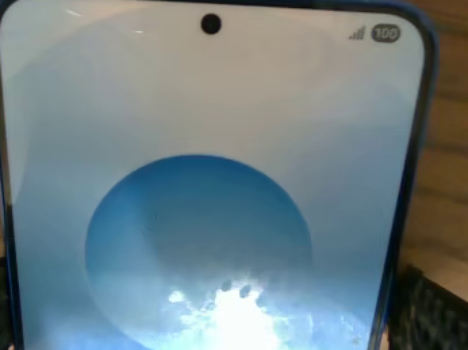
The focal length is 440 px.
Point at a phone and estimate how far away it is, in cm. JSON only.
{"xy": [211, 111], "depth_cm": 7.4}
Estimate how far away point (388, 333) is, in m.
0.101
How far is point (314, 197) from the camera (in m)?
0.078
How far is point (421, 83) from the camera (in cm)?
7.4
